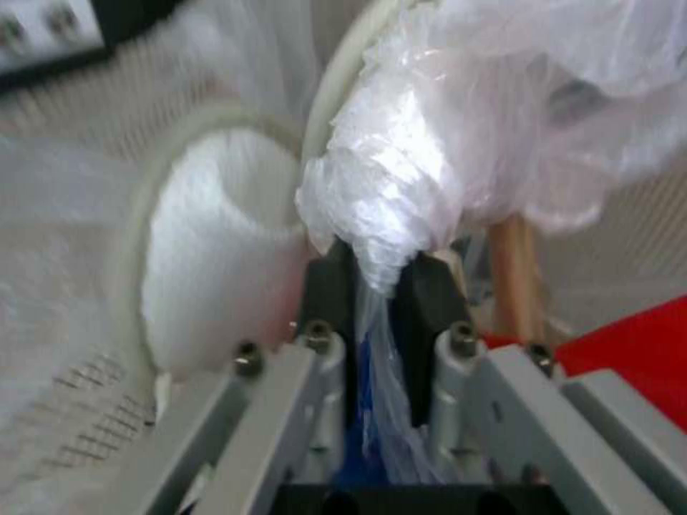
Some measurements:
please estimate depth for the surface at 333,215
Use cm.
11.9

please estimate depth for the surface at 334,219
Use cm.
11.9

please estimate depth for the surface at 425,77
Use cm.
11.6

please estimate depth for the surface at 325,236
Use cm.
12.4

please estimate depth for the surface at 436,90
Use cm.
11.6

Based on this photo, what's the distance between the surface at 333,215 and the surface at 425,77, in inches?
1.8

